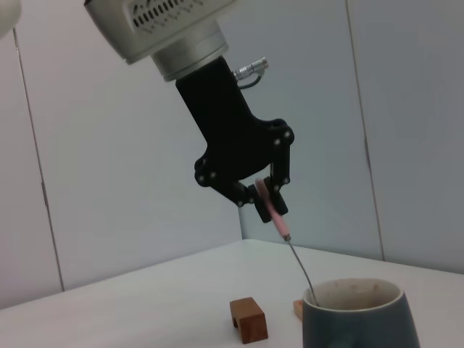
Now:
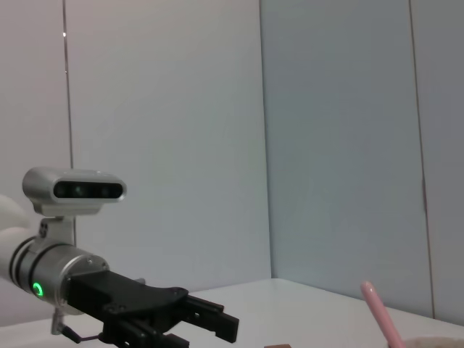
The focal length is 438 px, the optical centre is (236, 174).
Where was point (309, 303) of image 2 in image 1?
[275, 259]
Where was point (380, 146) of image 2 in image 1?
[327, 111]
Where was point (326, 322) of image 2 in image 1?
[289, 274]
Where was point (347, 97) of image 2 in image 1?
[295, 66]
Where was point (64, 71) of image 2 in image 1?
[19, 63]
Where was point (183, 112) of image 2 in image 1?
[141, 91]
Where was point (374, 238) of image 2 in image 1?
[328, 195]
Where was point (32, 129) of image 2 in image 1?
out of view
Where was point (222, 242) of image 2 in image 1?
[193, 212]
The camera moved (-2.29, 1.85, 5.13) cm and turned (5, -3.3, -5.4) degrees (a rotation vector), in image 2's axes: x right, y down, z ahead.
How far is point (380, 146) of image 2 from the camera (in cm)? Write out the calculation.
Match in image 1: (327, 111)
Lens distortion: small
Without the rotation = (327, 111) rotated by (-5, 3.3, 5.4) degrees = (357, 159)
Shift in x = 357 − 380 = -23 px
Pixels from centre = 357 − 236 = 121 px
Depth = (focal length × move right − pixels from centre × move ahead) ÷ shift = (438 × (-2.29) − 121 × 5.13) ÷ (-23) = (-1003.02 − 620.73) ÷ (-23) = -1623.75 ÷ (-23) = 70.6 cm
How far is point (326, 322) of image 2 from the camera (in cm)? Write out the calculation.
Match in image 1: (289, 274)
Lens distortion: small
Without the rotation = (289, 274) rotated by (-5, 3.3, 5.4) degrees = (305, 322)
Shift in x = 305 − 326 = -21 px
Pixels from centre = 305 − 236 = 69 px
Depth = (focal length × move right − pixels from centre × move ahead) ÷ shift = (438 × (-2.29) − 69 × 5.13) ÷ (-21) = (-1003.02 − 353.97) ÷ (-21) = -1356.99 ÷ (-21) = 64.6 cm
